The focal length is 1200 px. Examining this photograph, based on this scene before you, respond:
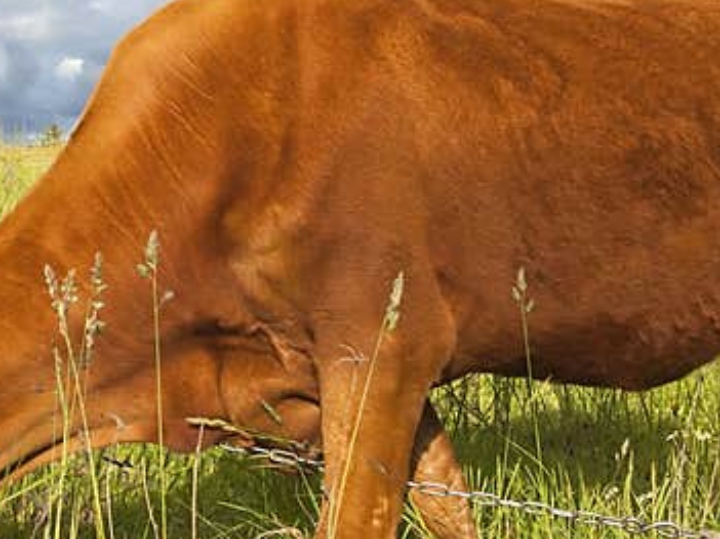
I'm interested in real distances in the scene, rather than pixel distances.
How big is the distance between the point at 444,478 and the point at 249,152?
4.27ft

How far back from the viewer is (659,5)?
12.7 feet

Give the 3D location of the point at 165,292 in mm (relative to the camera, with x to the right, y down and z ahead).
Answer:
(-531, 62, 3235)

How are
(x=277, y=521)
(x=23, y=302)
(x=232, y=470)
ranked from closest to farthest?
1. (x=23, y=302)
2. (x=277, y=521)
3. (x=232, y=470)

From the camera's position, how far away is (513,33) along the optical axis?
3516 mm

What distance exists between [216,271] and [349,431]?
0.57 metres

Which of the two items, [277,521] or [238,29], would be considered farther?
[277,521]

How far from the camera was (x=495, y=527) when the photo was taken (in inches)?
153

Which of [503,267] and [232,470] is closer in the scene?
[503,267]

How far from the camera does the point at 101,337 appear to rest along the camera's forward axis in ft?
10.6

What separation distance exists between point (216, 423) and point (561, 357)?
106cm

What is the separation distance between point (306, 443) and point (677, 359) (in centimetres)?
121

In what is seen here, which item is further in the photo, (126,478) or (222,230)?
(126,478)

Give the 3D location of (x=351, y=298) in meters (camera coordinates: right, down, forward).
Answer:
(-0.02, 0.08, 3.11)

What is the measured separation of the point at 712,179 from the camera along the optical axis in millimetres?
3651

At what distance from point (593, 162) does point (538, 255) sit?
0.31 meters

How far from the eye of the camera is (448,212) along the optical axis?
326cm

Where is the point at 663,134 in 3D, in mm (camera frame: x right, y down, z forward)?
(884, -393, 3604)

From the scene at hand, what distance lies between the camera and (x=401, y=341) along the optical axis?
3.13 m

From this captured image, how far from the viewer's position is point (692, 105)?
12.1 ft

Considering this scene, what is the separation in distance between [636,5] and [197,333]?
1721mm

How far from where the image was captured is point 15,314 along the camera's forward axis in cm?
310

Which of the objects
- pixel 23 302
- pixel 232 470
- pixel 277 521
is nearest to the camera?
pixel 23 302
